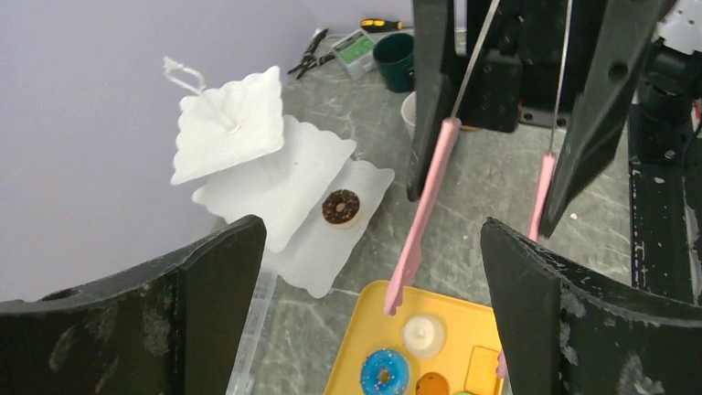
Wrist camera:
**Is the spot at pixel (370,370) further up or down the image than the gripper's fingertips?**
The spot at pixel (370,370) is further down in the image.

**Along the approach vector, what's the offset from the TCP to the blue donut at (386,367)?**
Something like 5.2 cm.

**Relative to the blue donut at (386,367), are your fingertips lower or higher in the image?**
In the image, the fingertips appear higher than the blue donut at (386,367).

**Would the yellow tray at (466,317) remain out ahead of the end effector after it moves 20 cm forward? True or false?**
false

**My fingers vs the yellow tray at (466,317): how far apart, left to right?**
11.5 cm right, more or less.

